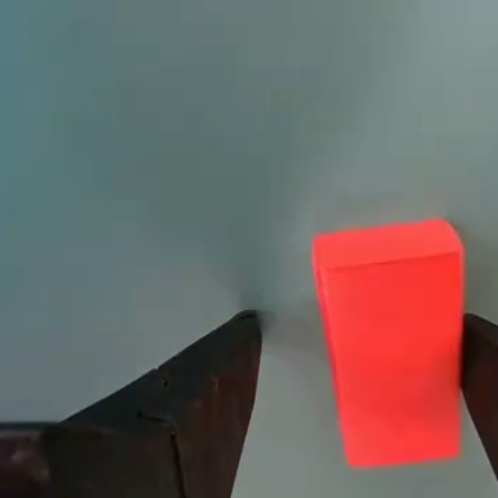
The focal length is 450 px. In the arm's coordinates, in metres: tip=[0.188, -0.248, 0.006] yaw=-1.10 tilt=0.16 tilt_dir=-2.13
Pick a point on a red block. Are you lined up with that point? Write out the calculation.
Red block: pixel (388, 339)
Spot straight below the gripper: (359, 331)
Error right in the image ≈ 0.003 m
Error up in the image ≈ 0.010 m
Image right, in the arm's axes = (cos(yaw), sin(yaw)) = (cos(-1.10), sin(-1.10)) = (0.454, -0.891)
Image up, in the arm's axes = (-sin(yaw), cos(yaw)) = (0.891, 0.454)
Move = error right × image right + error up × image up = 0.003 × (0.454, -0.891) + 0.010 × (0.891, 0.454) = (0.010, 0.002) m
Goal = tip + move = (0.188, -0.248) + (0.010, 0.002) = (0.198, -0.246) m
Distance to move = √(0.010² + 0.002²) = 0.010 m
Lined up (within 0.02 m)? 0.010 < 0.02, so yes
